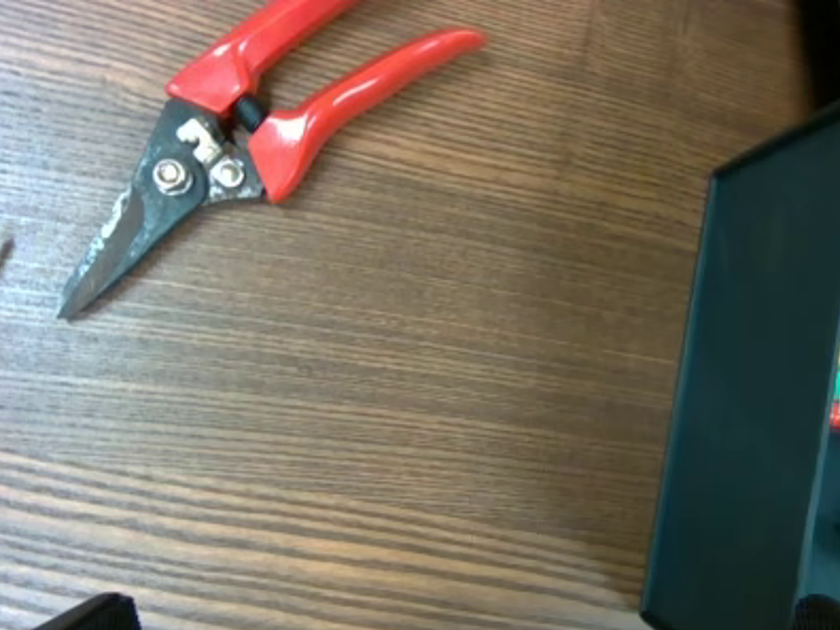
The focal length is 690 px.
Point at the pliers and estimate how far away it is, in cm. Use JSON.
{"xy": [198, 170], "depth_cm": 22.5}
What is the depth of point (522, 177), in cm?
25.9
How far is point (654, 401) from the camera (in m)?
0.27
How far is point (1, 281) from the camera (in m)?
0.22
